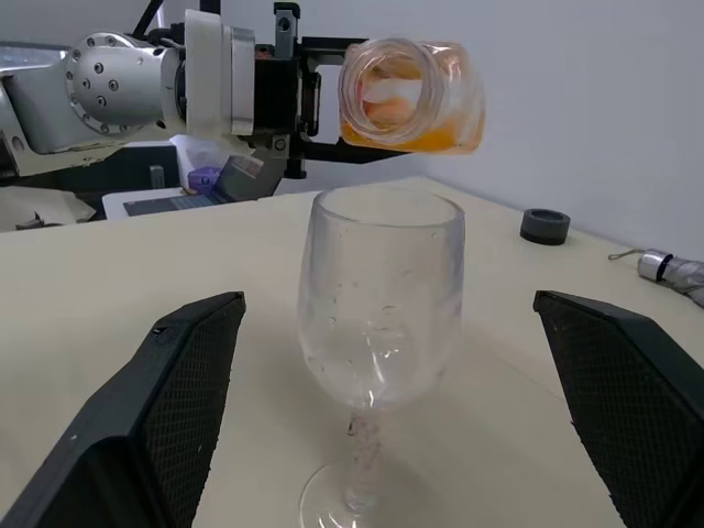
Q1. Say the depth of the spot at pixel x=416, y=123. Answer in mm. Leave out the unit.
A1. 184

Q2. From this vantage point, how far off is the orange drink at x=418, y=139 in mm? Leave out the unit.
A2. 188

Q3. Between the orange drink at x=418, y=139 and the spot at pixel x=172, y=421, how far is it in mm? Leave out the unit.
A3. 157

Q4. What is the depth value of the spot at pixel x=172, y=421 in mm? Leave out the unit.
A4. 65

Q5. Camera-wise, the spot at pixel x=542, y=293 or the spot at pixel x=690, y=268, which is closer?
A5. spot at pixel x=542, y=293

